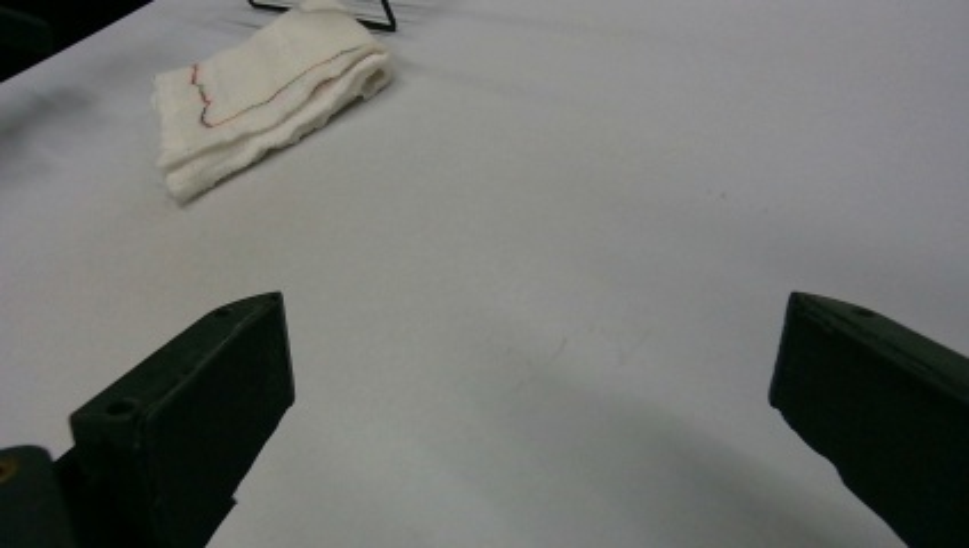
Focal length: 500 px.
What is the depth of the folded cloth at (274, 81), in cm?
28.5
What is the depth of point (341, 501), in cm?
14.3
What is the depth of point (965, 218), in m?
0.15
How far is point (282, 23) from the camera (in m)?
0.33
